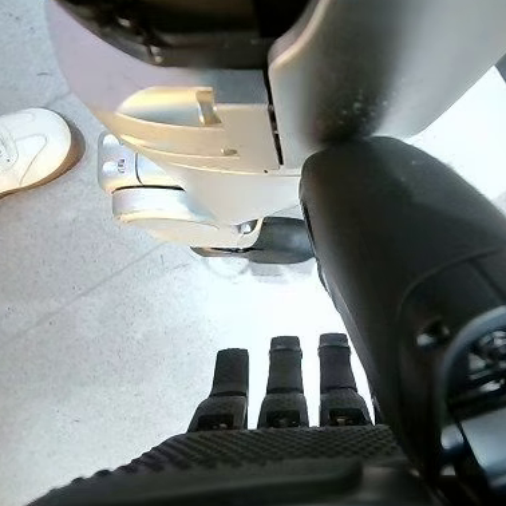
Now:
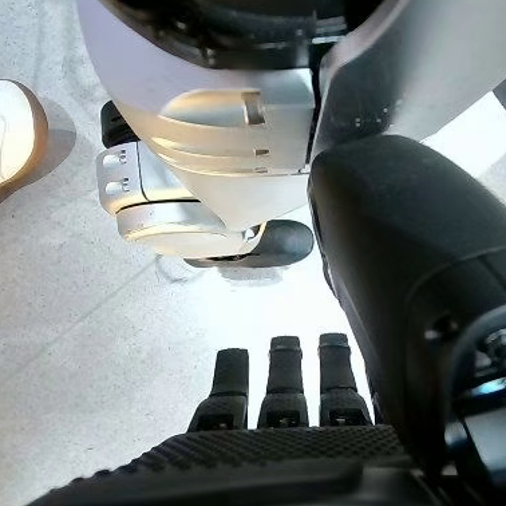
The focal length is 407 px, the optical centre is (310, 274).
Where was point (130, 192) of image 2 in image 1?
[125, 173]
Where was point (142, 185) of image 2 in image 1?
[137, 169]
